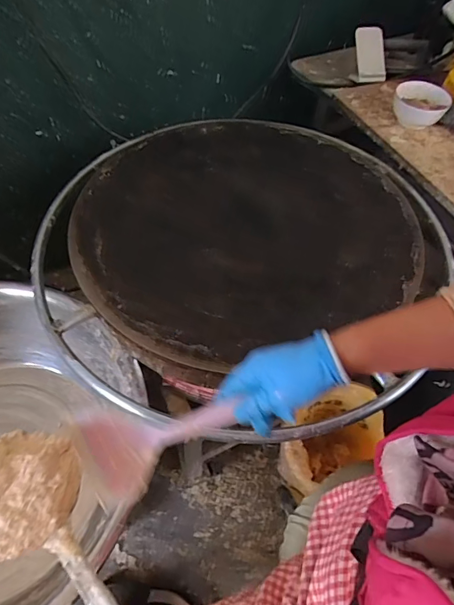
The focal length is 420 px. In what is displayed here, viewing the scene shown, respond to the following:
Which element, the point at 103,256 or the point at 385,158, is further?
the point at 385,158

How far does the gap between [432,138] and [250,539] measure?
957mm

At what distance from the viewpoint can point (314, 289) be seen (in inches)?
24.46

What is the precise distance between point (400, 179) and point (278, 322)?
446 mm

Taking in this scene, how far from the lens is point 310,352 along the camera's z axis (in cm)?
38.5

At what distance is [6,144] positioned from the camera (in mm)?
1008

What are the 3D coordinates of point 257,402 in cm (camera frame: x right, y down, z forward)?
(3.0, 9.7, 40.3)

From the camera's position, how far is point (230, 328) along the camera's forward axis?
584 millimetres

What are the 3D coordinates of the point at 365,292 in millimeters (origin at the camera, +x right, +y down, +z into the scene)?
(208, -16, 627)

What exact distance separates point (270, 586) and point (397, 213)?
1.965ft

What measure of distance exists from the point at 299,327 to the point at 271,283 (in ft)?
0.267

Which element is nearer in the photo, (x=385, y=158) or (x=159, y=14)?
(x=385, y=158)

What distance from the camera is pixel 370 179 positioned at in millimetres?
782

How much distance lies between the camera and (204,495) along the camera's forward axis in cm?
98.0

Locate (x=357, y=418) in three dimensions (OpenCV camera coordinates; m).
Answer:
(0.174, 0.154, 0.552)

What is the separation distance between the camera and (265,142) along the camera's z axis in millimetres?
843

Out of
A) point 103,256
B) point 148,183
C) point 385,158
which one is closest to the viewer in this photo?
point 103,256

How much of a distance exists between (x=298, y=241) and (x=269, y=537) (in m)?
0.677

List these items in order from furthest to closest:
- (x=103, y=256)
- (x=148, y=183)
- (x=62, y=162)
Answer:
(x=62, y=162)
(x=148, y=183)
(x=103, y=256)

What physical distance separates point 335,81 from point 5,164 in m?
0.859

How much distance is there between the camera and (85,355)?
846mm

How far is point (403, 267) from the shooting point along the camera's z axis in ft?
2.151

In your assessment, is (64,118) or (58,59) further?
(64,118)
